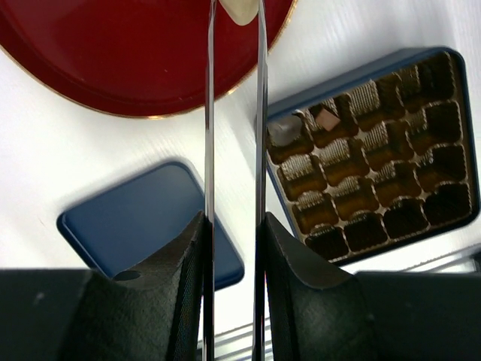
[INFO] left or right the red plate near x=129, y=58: left
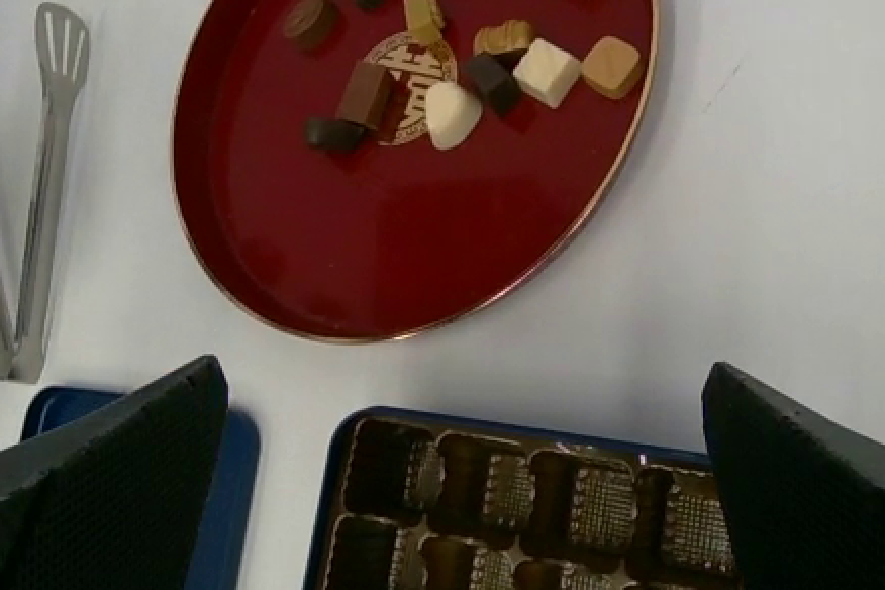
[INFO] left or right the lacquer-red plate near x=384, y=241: left
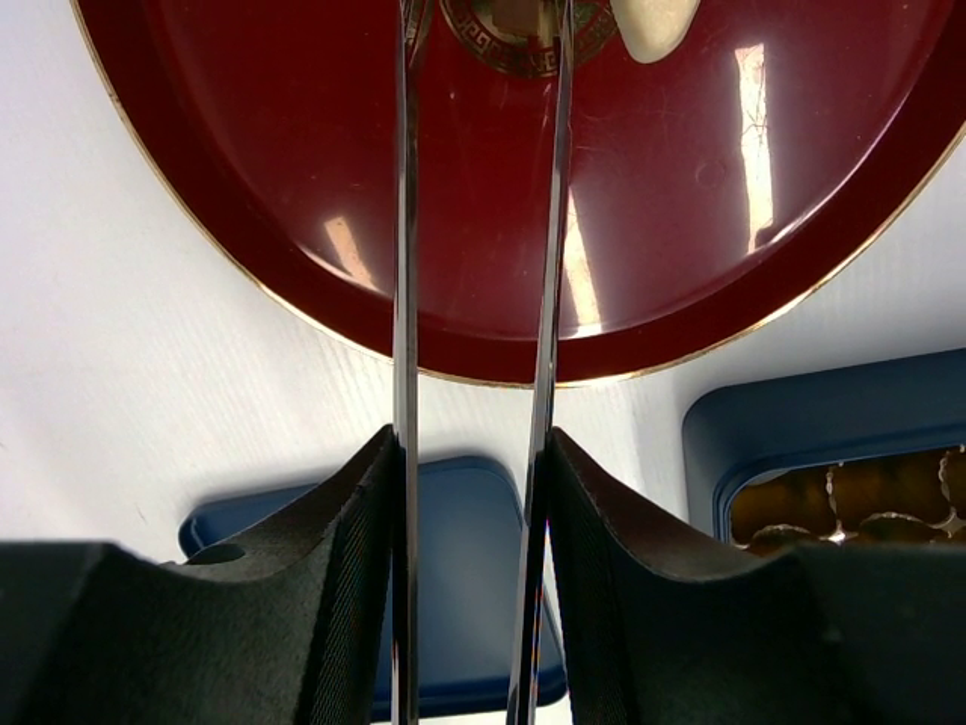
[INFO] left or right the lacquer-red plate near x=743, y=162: right
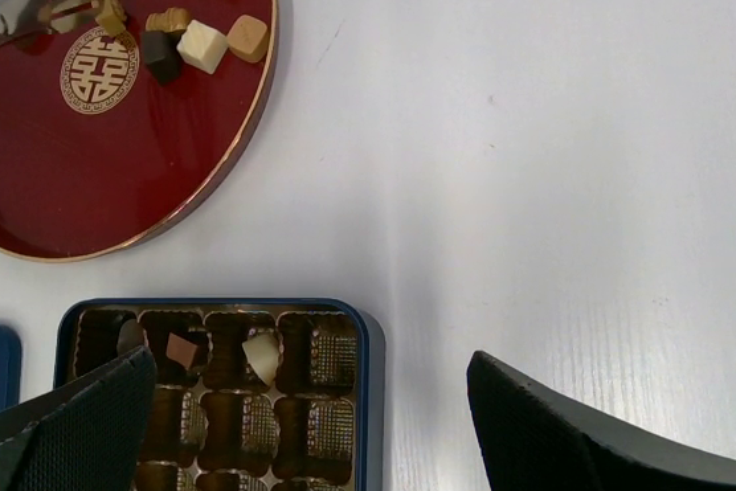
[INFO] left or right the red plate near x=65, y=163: left
